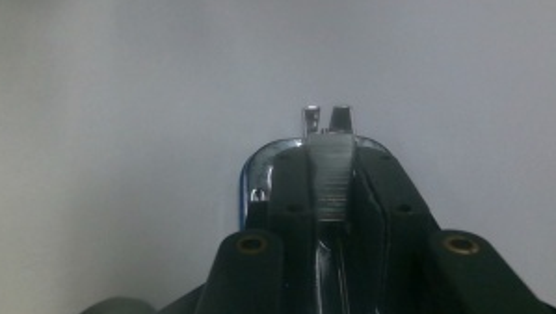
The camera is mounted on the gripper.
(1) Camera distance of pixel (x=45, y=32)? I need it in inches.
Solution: 7.5
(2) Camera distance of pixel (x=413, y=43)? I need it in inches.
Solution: 7.3
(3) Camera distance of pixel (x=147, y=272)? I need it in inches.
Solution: 5.4
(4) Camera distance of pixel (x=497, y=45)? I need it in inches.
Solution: 7.3
